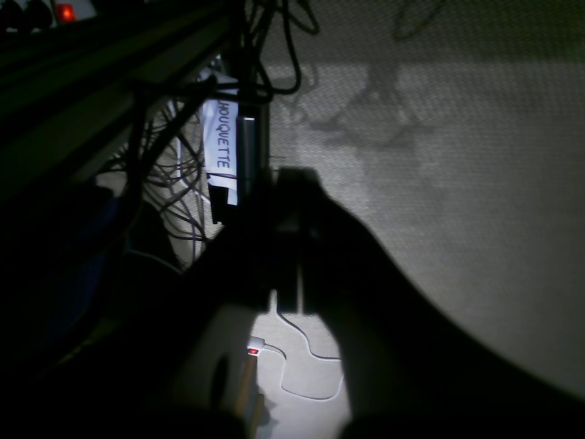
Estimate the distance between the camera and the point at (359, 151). 62.3 centimeters from the camera.
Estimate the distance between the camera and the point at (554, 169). It's roughly 62.1 centimeters from the lens.
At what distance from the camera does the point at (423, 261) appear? Roughly 75.8 centimeters from the viewpoint.
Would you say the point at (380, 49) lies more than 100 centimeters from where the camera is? nope
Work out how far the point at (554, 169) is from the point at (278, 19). It comes to 56.5 centimeters.
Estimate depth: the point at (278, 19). Around 52.0 centimeters.
